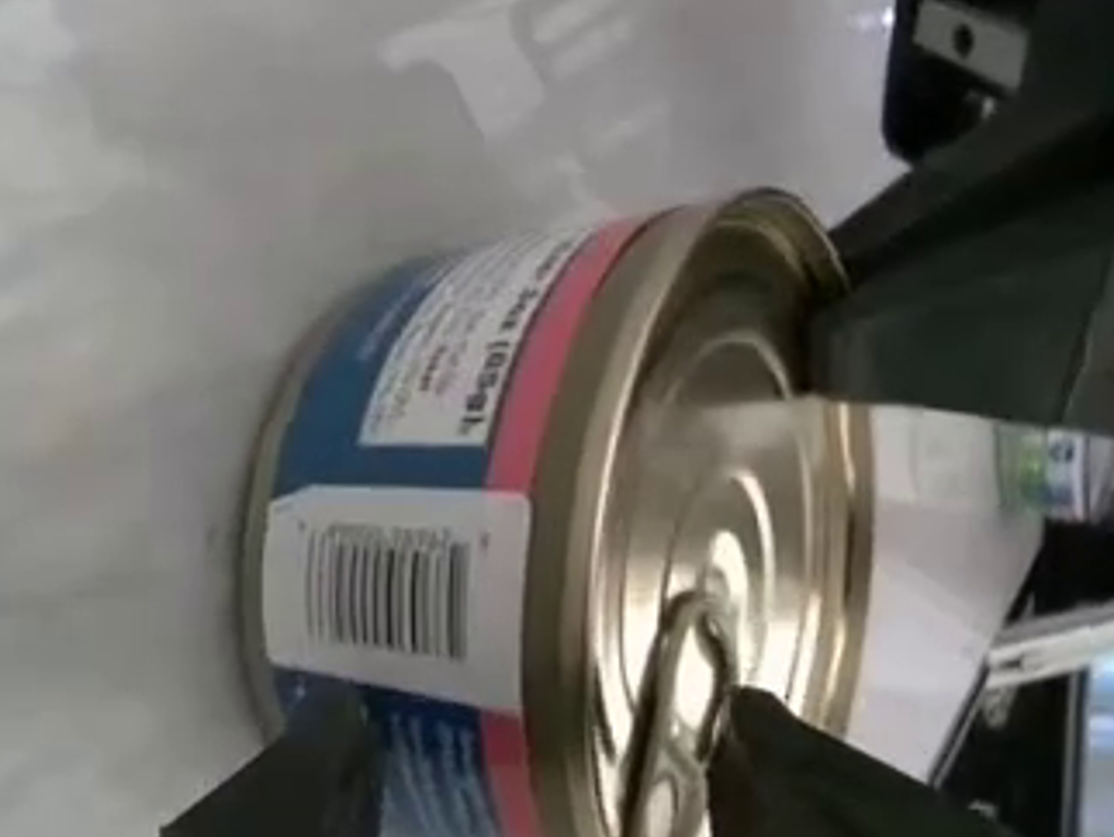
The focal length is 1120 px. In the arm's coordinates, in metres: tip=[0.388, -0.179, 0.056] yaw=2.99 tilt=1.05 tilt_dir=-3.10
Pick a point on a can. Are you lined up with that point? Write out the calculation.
Can: pixel (558, 510)
Going straight down, the gripper lands at: (539, 751)
Gap right in the picture ≈ -0.006 m
Gap up in the picture ≈ 0.025 m
Picture right, in the arm's axes = (cos(yaw), sin(yaw)) = (cos(2.99), sin(2.99)) = (-0.989, 0.151)
Picture up, in the arm's axes = (-sin(yaw), cos(yaw)) = (-0.151, -0.989)
Move = gap right × picture right + gap up × picture up = -0.006 × (-0.989, 0.151) + 0.025 × (-0.151, -0.989) = (0.002, -0.026) m
Target = tip + move = (0.388, -0.179) + (0.002, -0.026) = (0.390, -0.205) m
Distance to move = √(0.002² + (-0.026)²) = 0.026 m
Lined up (within 0.02 m)? 0.026 ≥ 0.02, so no
